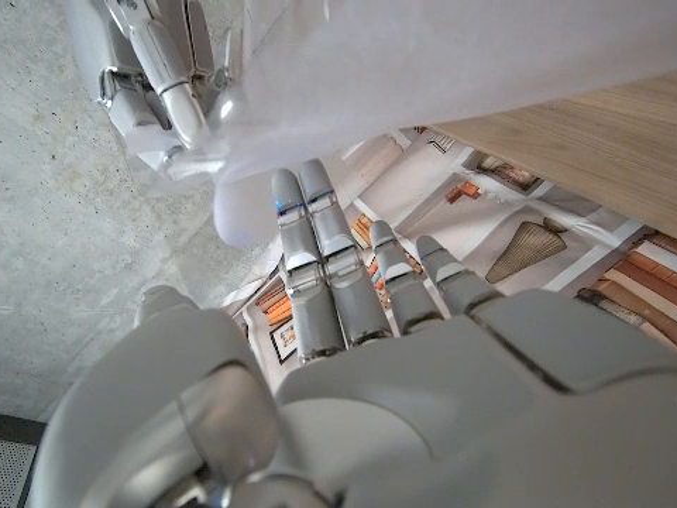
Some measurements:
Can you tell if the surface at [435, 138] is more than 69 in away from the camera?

No.

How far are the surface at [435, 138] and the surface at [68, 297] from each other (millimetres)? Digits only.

1100

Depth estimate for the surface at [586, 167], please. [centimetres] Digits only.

47.9

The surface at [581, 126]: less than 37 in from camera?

Yes.

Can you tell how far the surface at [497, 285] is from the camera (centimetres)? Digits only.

54.9

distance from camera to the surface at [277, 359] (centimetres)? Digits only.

76.2

